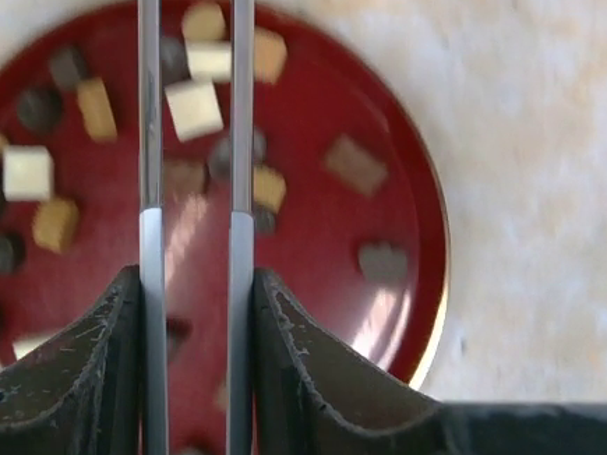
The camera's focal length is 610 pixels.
**Question:** Express, in the camera's frame, the shift needed to bring the brown block located at (55, 221) to the location of the red plate located at (330, 99): left/right, up/down, forward/back. Use meters. Use signs: + is right and down and forward.
**Answer:** +0.160, -0.072, +0.014

**Question:** Fingers open to 0.013 m. Is the brown block located at (55, 221) too wide for them? Reply YES or NO.
**Answer:** YES

